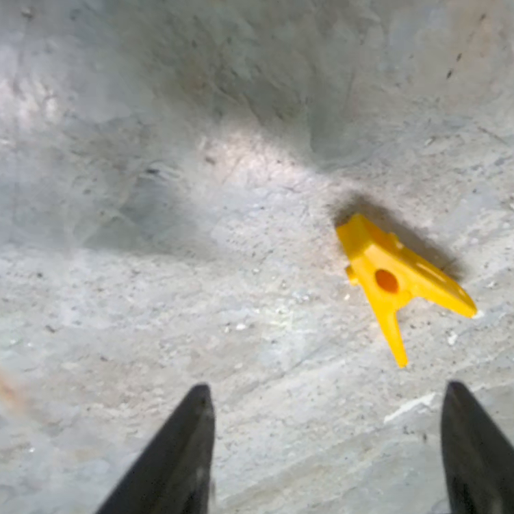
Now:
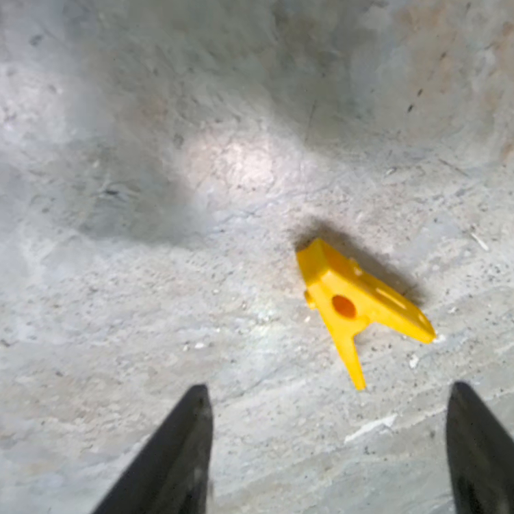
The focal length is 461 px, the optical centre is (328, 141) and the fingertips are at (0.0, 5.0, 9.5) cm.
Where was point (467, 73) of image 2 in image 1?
[506, 35]
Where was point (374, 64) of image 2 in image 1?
[412, 29]
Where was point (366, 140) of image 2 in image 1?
[405, 109]
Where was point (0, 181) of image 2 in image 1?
[42, 163]
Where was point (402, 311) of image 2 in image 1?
[443, 285]
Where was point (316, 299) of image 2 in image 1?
[359, 274]
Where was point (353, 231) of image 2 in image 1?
[392, 205]
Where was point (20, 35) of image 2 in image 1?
[59, 10]
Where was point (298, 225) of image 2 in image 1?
[336, 200]
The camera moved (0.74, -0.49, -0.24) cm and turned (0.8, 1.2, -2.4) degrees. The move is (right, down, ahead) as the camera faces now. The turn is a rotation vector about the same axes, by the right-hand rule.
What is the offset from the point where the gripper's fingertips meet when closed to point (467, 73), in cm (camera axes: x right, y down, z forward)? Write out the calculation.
Match in image 1: (506, 35)
Lens distortion: small
Without the rotation = (506, 35) rotated by (-0.8, -1.2, 2.4) degrees = (499, 50)
Parallax in x = 499 - 467 = 32 px
Pixels from centre = 499 - 328 = 171 px
Depth = (focal length * move right - pixels from centre * move ahead) / parallax = (461 * 0.74 - 171 * (-0.24)) / 32 = (341.14 - (-41.04)) / 32 = 382.18 / 32 = 11.9 cm
Right of the camera ≈ 3.6 cm
Down from the camera ≈ -1.6 cm
From the fingertips = (right, down, depth) - fingertips = (3.6, -1.6, 11.9) - (0.0, 5.0, 9.5) = (3.6, -6.6, 2.4) cm
Would closing now pinch that exact spot? no
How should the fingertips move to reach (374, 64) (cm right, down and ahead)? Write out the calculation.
Match in image 1: (412, 29)
Lens distortion: small
Without the rotation = (412, 29) rotated by (-0.8, -1.2, 2.4) degrees = (406, 40)
Parallax in x = 406 - 374 = 32 px
Pixels from centre = 406 - 328 = 78 px
Depth = (focal length * move right - pixels from centre * move ahead) / parallax = (461 * 0.74 - 78 * (-0.24)) / 32 = (341.14 - (-18.72)) / 32 = 359.86 / 32 = 11.2 cm
Right of the camera ≈ 1.1 cm
Down from the camera ≈ -1.7 cm
From the fingertips = (right, down, depth) - fingertips = (1.1, -1.7, 11.2) - (0.0, 5.0, 9.5) = (1.1, -6.7, 1.7) cm
Would closing now pinch that exact spot? no
